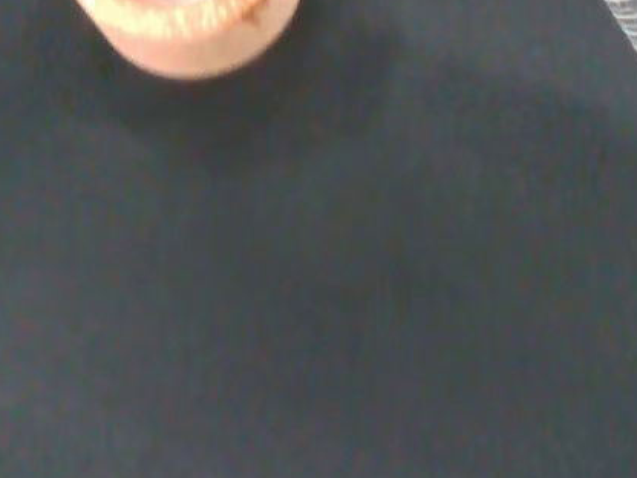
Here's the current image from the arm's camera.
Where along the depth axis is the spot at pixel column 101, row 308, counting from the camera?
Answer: About 32 cm.
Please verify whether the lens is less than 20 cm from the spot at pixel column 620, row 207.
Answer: No.
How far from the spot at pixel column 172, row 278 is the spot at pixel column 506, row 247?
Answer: Around 11 cm.
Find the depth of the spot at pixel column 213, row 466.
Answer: 30 cm.
